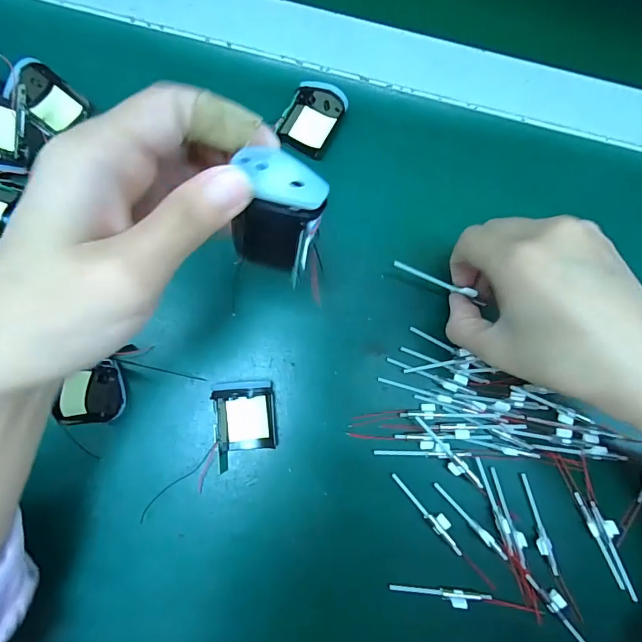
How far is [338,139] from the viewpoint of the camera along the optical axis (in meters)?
0.289

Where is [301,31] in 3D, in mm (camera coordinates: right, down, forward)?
(-15, -208, 300)

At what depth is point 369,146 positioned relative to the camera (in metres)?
0.291

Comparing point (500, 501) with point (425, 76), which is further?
point (425, 76)

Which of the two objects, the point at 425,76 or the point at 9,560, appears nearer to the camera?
the point at 9,560

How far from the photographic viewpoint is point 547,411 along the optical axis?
27.1cm

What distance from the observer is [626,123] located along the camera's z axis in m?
0.304

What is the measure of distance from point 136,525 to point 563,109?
1.303 ft

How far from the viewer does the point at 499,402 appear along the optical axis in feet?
0.876

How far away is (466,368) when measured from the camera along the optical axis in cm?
27.0

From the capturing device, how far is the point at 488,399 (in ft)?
0.883

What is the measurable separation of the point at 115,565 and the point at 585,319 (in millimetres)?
284

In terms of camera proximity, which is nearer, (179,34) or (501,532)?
(501,532)

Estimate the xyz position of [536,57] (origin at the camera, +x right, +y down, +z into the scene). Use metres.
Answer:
(0.200, -0.245, 0.393)

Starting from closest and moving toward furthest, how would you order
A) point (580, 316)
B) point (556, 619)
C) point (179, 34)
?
point (580, 316) → point (556, 619) → point (179, 34)

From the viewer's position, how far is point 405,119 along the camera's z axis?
29.5 cm

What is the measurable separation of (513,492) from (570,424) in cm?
5.6

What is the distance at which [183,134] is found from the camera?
14.5 centimetres

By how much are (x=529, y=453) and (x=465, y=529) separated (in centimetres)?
6.2

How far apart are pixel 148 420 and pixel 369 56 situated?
292mm

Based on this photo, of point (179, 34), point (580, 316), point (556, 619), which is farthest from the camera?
point (179, 34)

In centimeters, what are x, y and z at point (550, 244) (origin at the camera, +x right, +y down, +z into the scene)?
(10.1, -3.4, 18.7)

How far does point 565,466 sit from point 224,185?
263 mm
